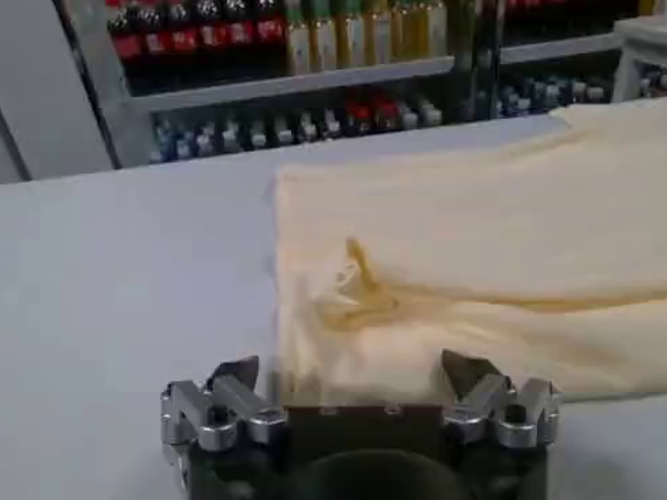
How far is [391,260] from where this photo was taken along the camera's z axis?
313 millimetres

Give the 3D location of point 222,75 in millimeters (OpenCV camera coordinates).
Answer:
(-292, -457, 1181)

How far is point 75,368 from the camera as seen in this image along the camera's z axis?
24.8 cm

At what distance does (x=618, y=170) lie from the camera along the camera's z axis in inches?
15.84

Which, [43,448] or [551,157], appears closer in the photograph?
[43,448]

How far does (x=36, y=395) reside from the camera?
23.3 cm

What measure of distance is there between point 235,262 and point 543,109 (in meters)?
1.26

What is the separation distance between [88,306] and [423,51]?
1.15 metres

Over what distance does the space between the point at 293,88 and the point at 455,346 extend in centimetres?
107.3

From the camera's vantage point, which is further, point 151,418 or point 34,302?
point 34,302

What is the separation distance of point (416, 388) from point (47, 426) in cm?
18.1

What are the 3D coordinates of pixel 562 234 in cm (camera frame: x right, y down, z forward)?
(16.3, -1.1, 32.3)

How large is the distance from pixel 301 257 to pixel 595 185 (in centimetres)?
25.7

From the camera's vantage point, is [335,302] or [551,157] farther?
[551,157]

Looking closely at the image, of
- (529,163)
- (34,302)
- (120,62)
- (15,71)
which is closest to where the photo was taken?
(34,302)

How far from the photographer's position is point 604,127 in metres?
0.49

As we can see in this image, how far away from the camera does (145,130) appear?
1.30m

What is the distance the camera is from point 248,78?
117.0 cm

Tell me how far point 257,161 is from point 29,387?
31.3 centimetres

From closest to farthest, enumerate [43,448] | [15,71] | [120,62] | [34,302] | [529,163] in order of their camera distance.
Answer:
[43,448]
[34,302]
[529,163]
[120,62]
[15,71]

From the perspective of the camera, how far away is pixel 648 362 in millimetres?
219

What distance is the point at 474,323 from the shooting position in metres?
0.26

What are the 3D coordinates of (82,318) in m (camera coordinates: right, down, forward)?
(-0.161, 0.044, 0.285)
